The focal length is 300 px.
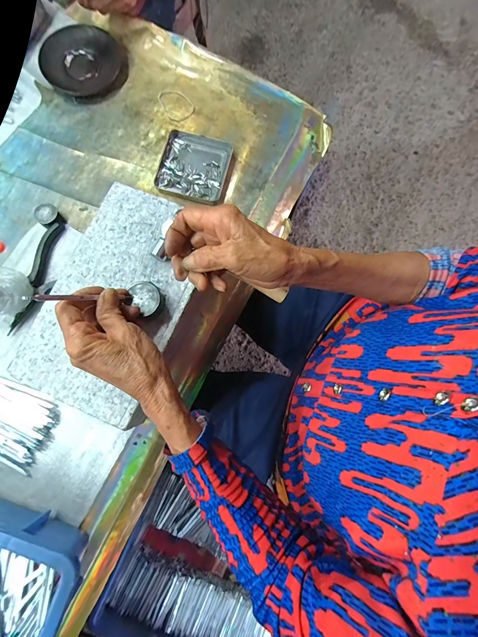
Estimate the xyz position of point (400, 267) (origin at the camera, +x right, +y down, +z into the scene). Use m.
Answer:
(0.162, -0.051, 0.303)

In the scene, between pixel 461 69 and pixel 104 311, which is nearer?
pixel 104 311

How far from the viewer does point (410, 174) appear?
3.456 feet

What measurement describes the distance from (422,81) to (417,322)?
1364 mm

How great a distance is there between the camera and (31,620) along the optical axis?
0.316 metres

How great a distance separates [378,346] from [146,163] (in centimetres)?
40.6

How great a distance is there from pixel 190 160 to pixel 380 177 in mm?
866

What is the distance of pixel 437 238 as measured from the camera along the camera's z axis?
0.998 metres

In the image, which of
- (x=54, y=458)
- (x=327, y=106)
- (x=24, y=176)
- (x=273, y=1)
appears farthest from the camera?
(x=273, y=1)

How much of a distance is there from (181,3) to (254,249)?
2.768ft

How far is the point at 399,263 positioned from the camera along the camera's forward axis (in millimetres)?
304

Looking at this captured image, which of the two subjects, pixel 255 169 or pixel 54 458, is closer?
pixel 54 458

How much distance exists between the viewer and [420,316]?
266mm

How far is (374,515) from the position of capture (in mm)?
209

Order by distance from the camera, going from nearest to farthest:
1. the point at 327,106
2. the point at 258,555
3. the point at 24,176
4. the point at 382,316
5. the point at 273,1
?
1. the point at 258,555
2. the point at 382,316
3. the point at 24,176
4. the point at 327,106
5. the point at 273,1

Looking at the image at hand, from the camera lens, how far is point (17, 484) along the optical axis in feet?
1.181

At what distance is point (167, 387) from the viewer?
25.4 cm

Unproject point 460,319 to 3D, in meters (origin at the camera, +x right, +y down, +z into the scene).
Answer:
(0.165, 0.001, 0.226)

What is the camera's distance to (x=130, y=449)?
0.377 meters

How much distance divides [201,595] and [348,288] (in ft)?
2.035

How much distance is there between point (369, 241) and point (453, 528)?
3.202 feet

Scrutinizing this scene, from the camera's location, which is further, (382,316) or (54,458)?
(54,458)

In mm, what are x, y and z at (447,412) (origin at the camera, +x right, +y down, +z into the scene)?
(129, 58, 187)
